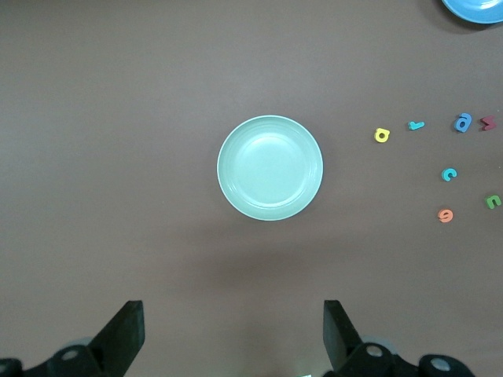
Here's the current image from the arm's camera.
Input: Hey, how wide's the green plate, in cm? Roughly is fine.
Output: 20
